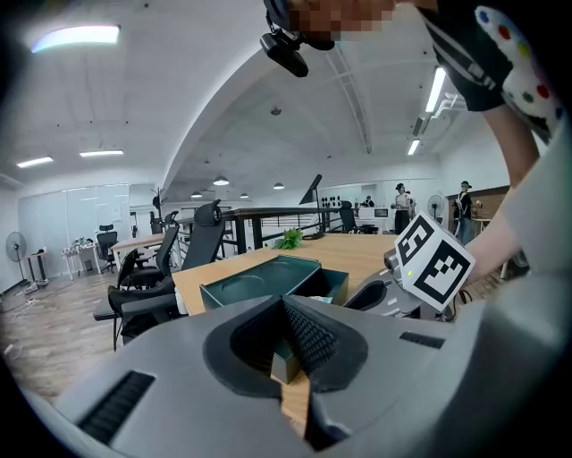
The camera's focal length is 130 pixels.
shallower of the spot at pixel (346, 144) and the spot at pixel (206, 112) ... spot at pixel (206, 112)
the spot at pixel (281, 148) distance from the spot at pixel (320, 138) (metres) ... 1.45
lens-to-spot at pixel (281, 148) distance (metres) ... 4.63
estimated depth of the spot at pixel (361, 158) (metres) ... 4.82
